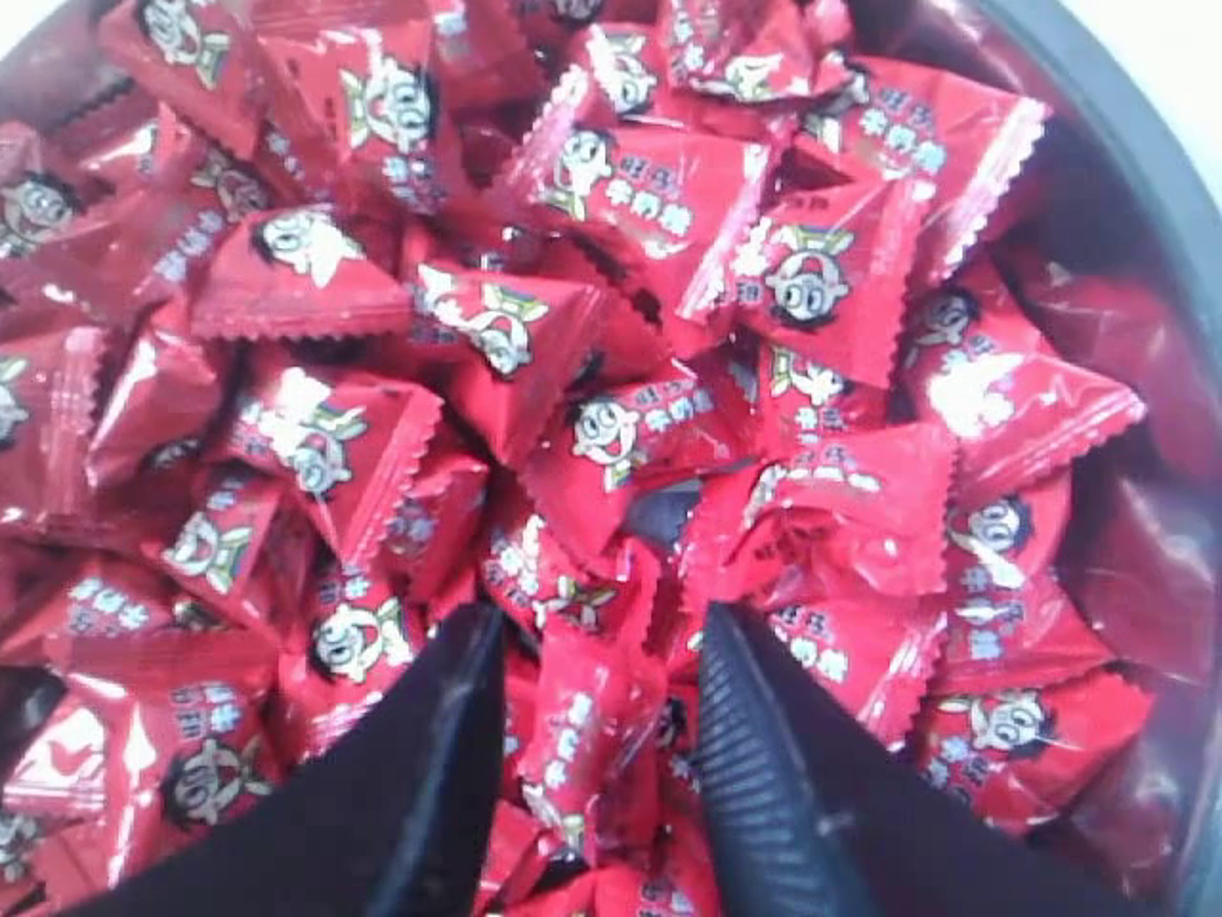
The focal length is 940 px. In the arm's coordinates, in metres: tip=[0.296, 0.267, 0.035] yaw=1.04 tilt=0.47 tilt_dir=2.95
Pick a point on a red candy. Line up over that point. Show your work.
Red candy: at (1024, 411)
Where the gripper would land: (624, 644)
Gap right in the picture ≈ 0.060 m
Gap up in the picture ≈ 0.036 m
Picture right, in the arm's axes = (cos(yaw), sin(yaw)) = (cos(1.04), sin(1.04)) = (0.506, 0.862)
Picture up, in the arm's axes = (-sin(yaw), cos(yaw)) = (-0.862, 0.506)
Move = gap right · picture right + gap up · picture up = 0.060 · (0.506, 0.862) + 0.036 · (-0.862, 0.506) = (-0.001, 0.070) m
New position = tip + move = (0.296, 0.267) + (-0.001, 0.070) = (0.295, 0.337) m
Length of the move = √((-0.001)² + 0.070²) = 0.070 m
Lined up before moving (within 0.02 m)? 0.070 ≥ 0.02, so no
